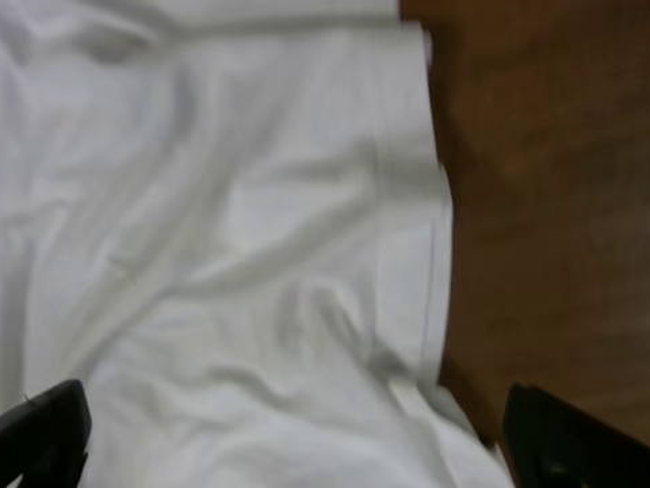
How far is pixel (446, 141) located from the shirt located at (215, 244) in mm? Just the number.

131

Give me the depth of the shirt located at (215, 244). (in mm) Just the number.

242

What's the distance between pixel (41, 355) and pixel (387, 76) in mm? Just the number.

300

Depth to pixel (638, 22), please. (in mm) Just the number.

168

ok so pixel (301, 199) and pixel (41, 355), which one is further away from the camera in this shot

pixel (41, 355)

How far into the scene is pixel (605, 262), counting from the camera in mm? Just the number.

200

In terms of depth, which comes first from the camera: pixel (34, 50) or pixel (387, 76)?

pixel (387, 76)

